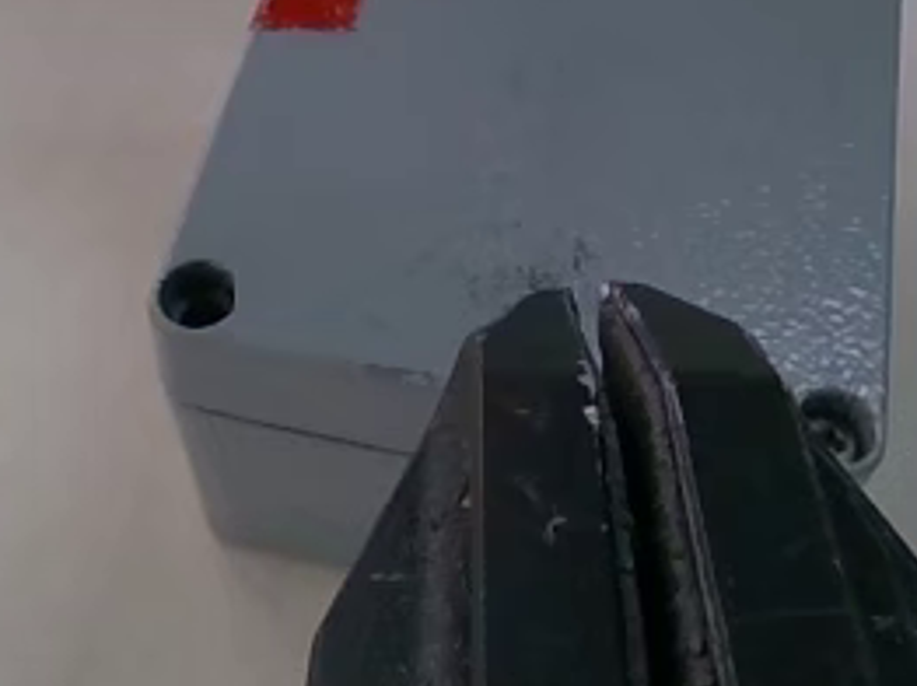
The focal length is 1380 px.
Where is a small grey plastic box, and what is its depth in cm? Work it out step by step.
Position in the image: (610, 68)
Opposite edges: (198, 184), (891, 208)
Apparent size = √((891 - 198)² + (208 - 184)²) = 693 px
Physical size ≈ 6.9 cm
Distance from the camera = focal length × physical size / apparent size = 1380 × 6.9 / 693 = 13.7 cm
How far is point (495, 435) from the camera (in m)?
0.074
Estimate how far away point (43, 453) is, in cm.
17.7
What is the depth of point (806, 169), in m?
0.140
